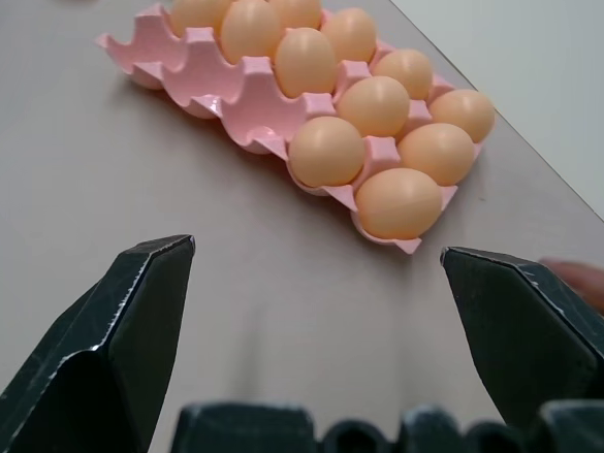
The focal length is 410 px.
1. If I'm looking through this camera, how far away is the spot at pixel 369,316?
About 21.1 centimeters.
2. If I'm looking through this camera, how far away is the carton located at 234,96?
About 24.6 centimeters.
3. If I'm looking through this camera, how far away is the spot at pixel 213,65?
About 25.7 centimeters.
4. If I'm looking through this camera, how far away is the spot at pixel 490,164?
About 29.4 centimeters.
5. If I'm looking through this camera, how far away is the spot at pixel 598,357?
About 5.9 centimeters.
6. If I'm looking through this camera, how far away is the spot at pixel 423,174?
About 21.3 centimeters.
